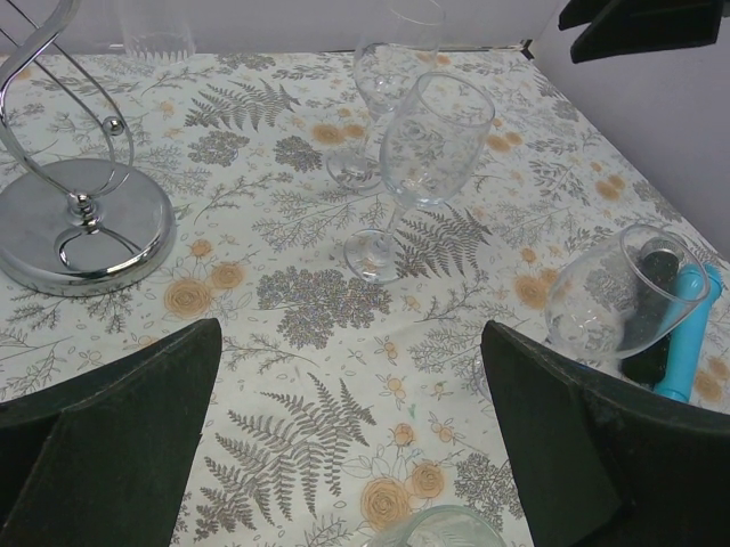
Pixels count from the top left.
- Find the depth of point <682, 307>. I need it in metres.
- Depth: 0.265 m.
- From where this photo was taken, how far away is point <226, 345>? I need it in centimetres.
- Point <226, 345> sits about 37.8 cm away.
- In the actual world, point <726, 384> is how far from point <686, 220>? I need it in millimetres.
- ~289 mm
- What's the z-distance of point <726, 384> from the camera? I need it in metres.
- Close to 0.508 m.
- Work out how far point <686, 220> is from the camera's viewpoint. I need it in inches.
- Estimated at 27.0 in.
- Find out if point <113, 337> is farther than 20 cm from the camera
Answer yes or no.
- Yes.
